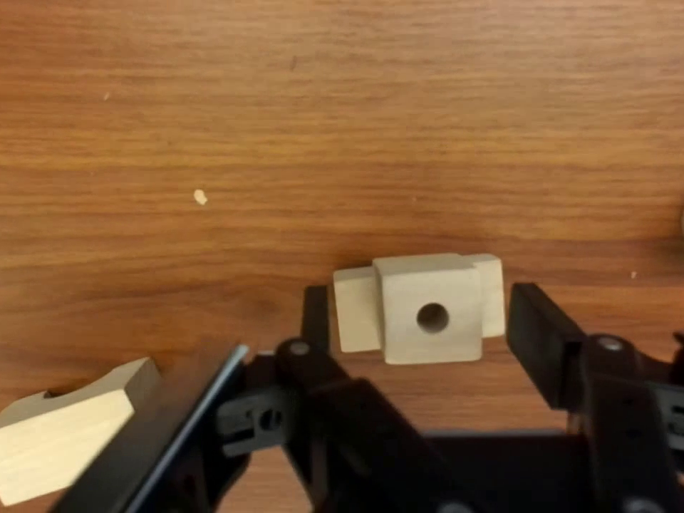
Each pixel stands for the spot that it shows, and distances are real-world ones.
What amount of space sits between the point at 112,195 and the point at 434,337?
0.132m

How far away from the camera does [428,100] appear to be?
0.631 feet

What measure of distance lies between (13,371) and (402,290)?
0.554 ft

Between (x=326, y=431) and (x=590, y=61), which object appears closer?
(x=326, y=431)

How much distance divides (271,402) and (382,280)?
63mm

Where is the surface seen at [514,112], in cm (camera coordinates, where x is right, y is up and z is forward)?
(6.4, 5.3, 19.3)

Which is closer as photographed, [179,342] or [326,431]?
[326,431]

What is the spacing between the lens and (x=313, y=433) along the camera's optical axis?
0.336ft

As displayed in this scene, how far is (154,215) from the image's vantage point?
0.202 m

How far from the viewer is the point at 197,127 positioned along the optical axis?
0.195m

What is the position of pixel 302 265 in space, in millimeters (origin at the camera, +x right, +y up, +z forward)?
(-16, -4, 206)

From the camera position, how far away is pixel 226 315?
21.0cm

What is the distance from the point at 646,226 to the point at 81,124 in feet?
0.715

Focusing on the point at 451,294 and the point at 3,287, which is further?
the point at 3,287

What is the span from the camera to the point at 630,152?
19.6 centimetres

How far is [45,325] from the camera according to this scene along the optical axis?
213 millimetres

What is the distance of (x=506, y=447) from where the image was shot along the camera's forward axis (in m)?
0.093
